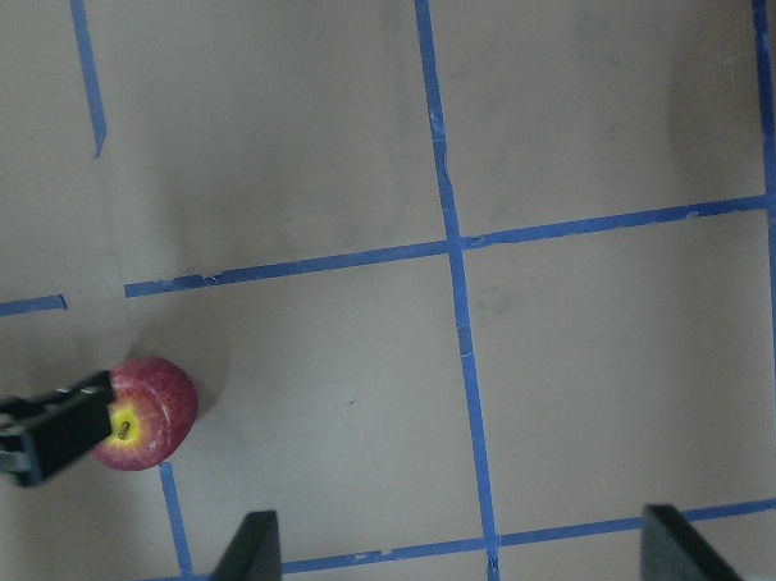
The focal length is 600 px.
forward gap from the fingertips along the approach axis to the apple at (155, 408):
23.2 centimetres
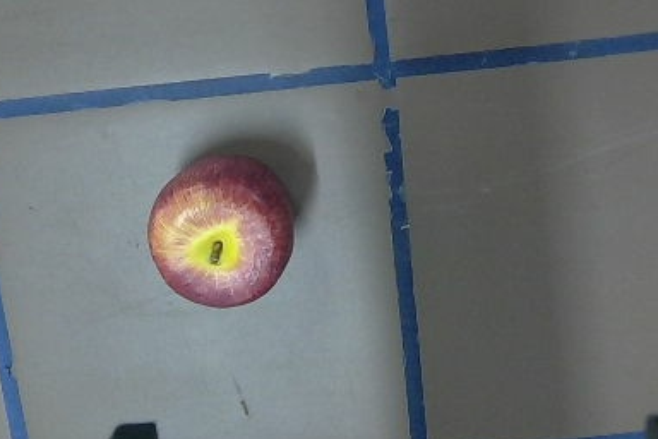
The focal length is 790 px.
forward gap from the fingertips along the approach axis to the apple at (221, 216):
23.0 centimetres
